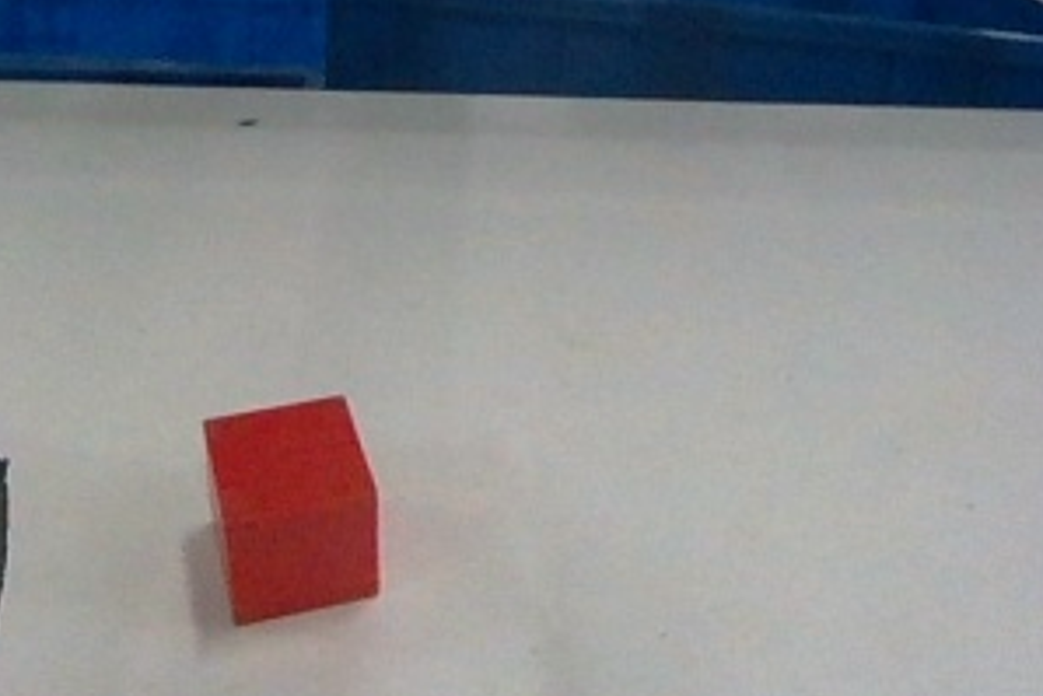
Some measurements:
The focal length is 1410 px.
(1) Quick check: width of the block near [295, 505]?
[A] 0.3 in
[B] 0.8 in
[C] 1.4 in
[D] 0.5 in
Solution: C
